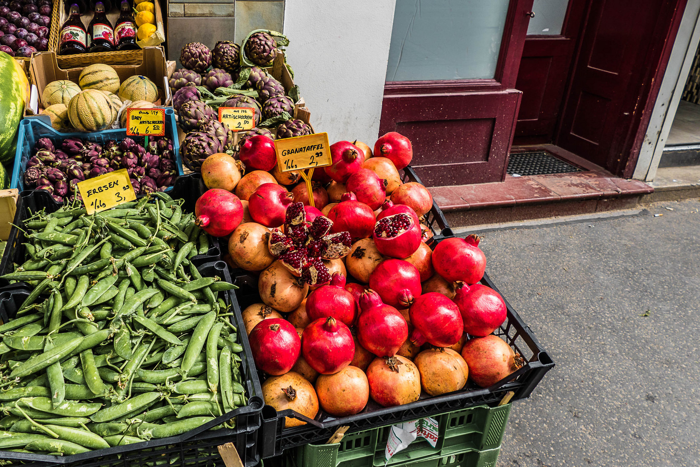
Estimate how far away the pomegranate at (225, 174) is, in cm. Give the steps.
Edge pixels: (200, 168), (244, 168)
Physical size ≈ 19.8 cm
Size in pixels = 244 − 200 = 44 px
Focal length ≈ 470 px
Depth = focal length × physical size ÷ size in pixels = 470 × 19.8 ÷ 44 = 211.5 cm
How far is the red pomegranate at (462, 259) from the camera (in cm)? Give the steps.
Edge pixels: (431, 259), (486, 259)
Physical size ≈ 21.7 cm
Size in pixels = 486 − 431 = 55 px
Depth = focal length × physical size ÷ size in pixels = 470 × 21.7 ÷ 55 = 185.4 cm
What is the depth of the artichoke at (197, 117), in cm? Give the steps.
Edge pixels: (178, 116), (217, 116)
Physical size ≈ 22.4 cm
Size in pixels = 217 − 178 = 39 px
Depth = focal length × physical size ÷ size in pixels = 470 × 22.4 ÷ 39 = 269.9 cm
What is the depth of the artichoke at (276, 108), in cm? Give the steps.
Edge pixels: (262, 108), (294, 104)
Physical size ≈ 21.3 cm
Size in pixels = √((294 − 262)² + (108 − 104)²) = 32 px
Depth = focal length × physical size ÷ size in pixels = 470 × 21.3 ÷ 32 = 312.8 cm
